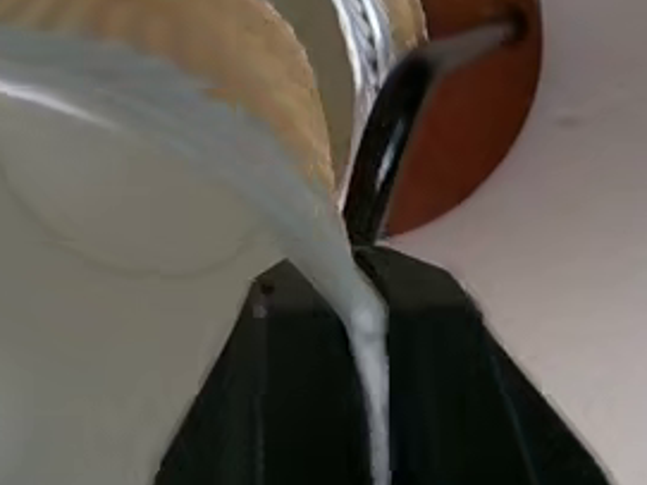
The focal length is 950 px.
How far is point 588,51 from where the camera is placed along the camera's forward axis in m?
0.24

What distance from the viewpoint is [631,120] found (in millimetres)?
239

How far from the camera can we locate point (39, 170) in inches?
5.85

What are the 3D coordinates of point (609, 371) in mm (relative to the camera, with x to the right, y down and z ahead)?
(75, 34, 258)

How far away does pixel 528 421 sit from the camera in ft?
0.22

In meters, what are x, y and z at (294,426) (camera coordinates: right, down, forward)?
(-0.002, 0.013, 0.067)

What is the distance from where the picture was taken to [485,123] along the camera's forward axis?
0.23m

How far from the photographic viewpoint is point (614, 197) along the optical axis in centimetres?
24.6

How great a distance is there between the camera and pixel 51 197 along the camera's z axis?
0.15m

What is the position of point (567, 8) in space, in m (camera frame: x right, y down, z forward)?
(0.059, -0.058, 0.234)

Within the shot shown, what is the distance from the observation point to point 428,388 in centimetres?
7.0

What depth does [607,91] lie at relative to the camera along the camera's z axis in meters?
0.24

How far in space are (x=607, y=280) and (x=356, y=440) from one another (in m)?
0.20
